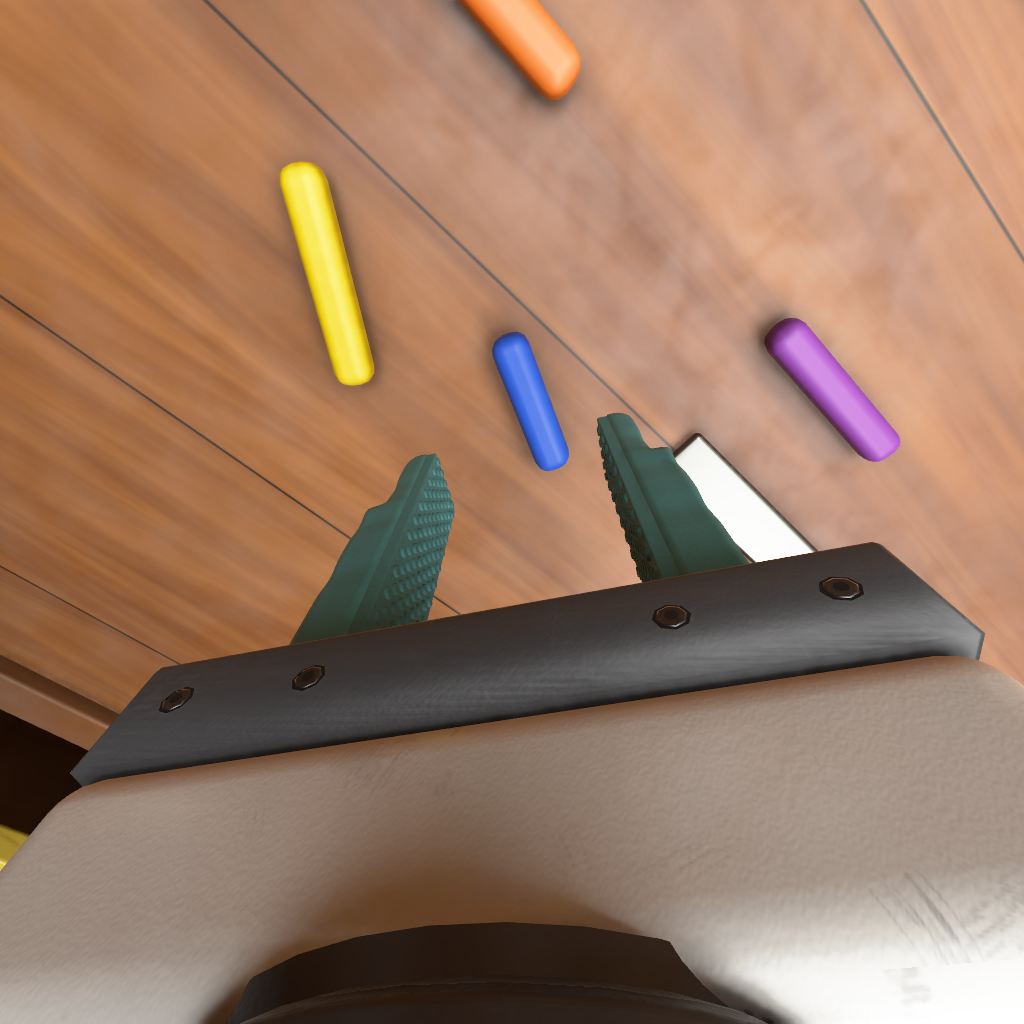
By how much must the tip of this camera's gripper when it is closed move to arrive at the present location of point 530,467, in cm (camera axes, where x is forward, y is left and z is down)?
(9.5, -0.6, -0.8)

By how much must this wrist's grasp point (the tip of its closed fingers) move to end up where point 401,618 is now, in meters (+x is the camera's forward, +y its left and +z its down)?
(-0.066, 0.029, 0.040)

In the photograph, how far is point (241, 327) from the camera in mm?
250

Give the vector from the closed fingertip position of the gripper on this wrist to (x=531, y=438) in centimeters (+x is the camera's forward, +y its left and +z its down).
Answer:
(7.0, -0.6, -2.0)

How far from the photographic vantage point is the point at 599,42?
0.199 meters

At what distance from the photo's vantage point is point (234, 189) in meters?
0.224

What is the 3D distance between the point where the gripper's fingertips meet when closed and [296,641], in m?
0.104

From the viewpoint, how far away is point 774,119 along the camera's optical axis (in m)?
0.209

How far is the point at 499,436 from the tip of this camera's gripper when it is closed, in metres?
0.091

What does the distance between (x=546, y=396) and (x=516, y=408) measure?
15mm

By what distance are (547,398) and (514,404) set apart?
16 millimetres

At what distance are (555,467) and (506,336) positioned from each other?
67mm

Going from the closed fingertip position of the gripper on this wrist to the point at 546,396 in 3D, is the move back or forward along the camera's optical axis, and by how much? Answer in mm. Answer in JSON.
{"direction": "forward", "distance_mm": 63}

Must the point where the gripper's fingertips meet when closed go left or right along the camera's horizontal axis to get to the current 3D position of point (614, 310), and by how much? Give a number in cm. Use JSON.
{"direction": "right", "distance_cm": 4.4}

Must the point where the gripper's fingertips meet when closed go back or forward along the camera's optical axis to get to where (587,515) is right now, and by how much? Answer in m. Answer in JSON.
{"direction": "forward", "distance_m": 0.108}

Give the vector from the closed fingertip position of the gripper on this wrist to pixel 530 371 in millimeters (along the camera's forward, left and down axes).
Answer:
(55, -5, -48)

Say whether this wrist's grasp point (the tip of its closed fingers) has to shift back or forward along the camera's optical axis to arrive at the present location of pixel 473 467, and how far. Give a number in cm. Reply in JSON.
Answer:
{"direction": "forward", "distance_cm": 9.6}

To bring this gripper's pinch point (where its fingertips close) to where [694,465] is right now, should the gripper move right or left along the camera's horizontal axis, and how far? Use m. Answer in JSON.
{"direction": "right", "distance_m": 0.091}

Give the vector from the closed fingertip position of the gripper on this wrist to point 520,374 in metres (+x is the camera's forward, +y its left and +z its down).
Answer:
(0.055, 0.000, -0.047)

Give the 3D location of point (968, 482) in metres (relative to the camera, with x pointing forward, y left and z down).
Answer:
(0.279, -0.243, -0.016)
